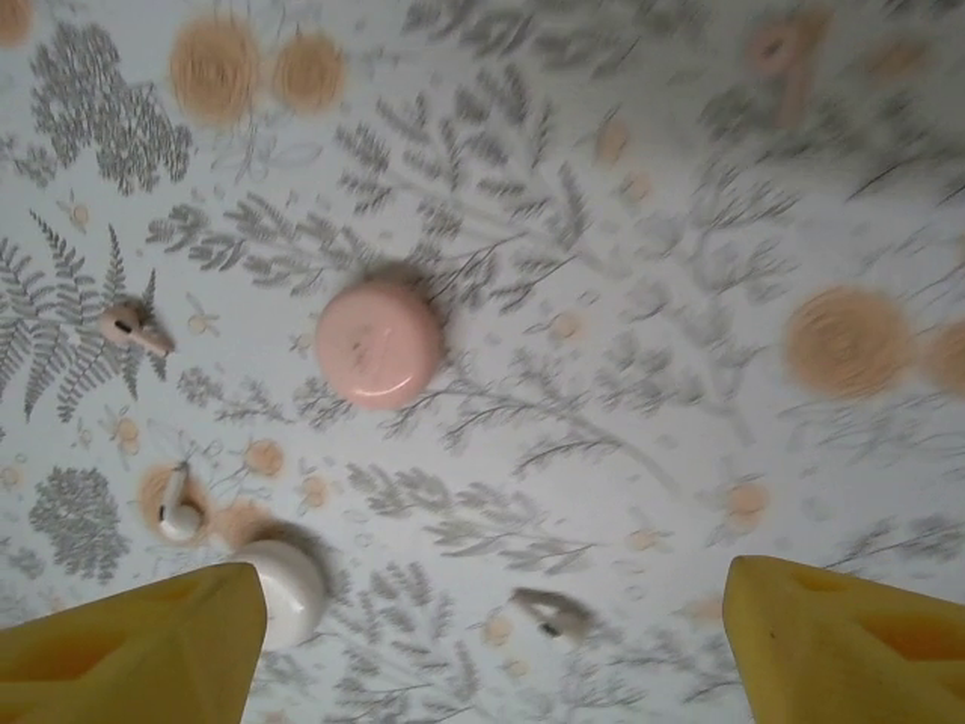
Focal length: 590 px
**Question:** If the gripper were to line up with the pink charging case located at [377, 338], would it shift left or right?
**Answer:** Left

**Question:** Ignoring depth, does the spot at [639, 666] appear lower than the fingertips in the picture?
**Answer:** Yes

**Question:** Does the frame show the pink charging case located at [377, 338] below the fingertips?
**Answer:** No

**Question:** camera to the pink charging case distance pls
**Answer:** 0.218 metres

